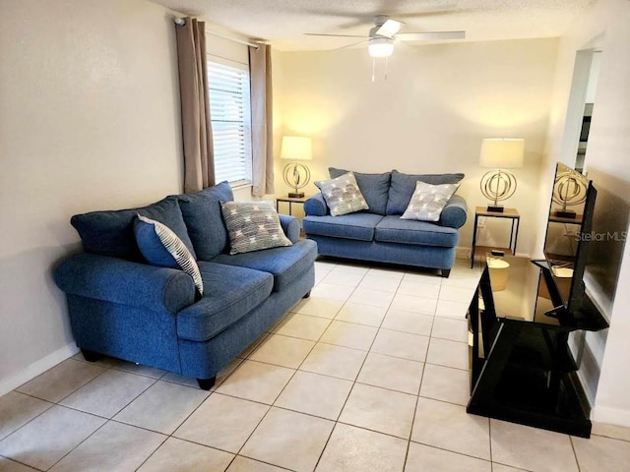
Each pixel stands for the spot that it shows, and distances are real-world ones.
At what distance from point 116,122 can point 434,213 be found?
285 cm

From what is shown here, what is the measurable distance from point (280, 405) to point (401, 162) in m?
3.43

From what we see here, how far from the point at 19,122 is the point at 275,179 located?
319cm

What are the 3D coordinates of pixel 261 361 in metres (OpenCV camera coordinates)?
(-0.33, 0.76, 2.58)

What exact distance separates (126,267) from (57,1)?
60.7 inches

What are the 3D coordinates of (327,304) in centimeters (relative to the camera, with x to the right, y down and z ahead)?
(10, 55, 342)

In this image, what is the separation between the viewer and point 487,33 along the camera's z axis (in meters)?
3.98

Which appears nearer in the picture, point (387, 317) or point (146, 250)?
point (146, 250)

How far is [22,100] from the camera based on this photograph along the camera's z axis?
221 cm

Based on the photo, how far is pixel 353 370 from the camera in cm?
250

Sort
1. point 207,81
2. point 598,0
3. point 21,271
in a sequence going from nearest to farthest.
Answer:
point 21,271
point 598,0
point 207,81

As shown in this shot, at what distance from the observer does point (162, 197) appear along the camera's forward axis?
334 cm

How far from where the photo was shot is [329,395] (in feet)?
7.41

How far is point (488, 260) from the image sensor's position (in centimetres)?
307

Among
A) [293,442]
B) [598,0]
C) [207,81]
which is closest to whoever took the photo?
[293,442]

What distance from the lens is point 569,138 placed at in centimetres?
359

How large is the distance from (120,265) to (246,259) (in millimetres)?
940

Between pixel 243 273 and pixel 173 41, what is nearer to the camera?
pixel 243 273

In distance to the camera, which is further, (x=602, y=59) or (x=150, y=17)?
(x=150, y=17)

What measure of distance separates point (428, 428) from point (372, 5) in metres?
2.78

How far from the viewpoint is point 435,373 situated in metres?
2.47

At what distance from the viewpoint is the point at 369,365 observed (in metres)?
2.55

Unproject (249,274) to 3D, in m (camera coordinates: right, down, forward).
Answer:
(-0.41, 0.24, 2.66)
